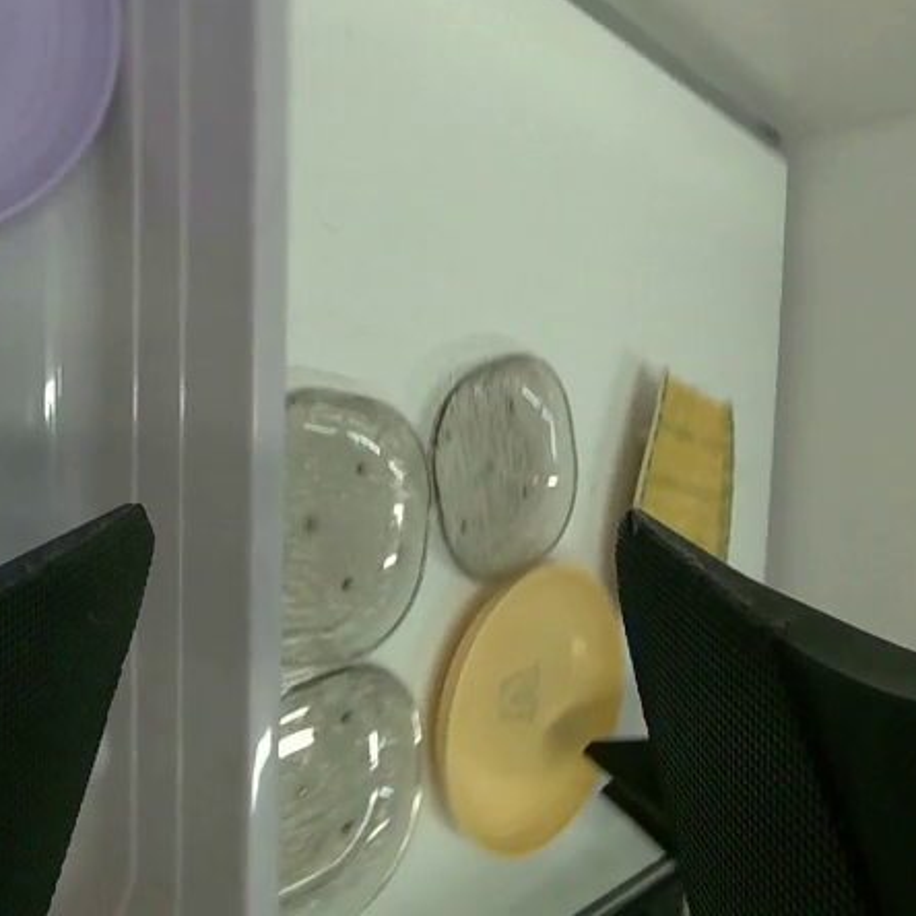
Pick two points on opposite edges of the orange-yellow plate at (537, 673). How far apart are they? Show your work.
Physical size ~ 19.4 cm
Edge pixels: (483, 845), (575, 569)
Apparent size = sqrt((575 - 483)**2 + (845 - 569)**2) = 291 px
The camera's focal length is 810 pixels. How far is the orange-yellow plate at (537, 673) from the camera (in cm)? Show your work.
Depth = focal length * physical size / apparent size = 810 * 19.4 / 291 = 54.0 cm
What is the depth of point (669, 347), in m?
0.706
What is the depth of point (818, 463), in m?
0.866
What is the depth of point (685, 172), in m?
0.717
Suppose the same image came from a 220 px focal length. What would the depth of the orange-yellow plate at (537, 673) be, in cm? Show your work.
Depth = focal length * physical size / apparent size = 220 * 19.4 / 291 = 14.7 cm
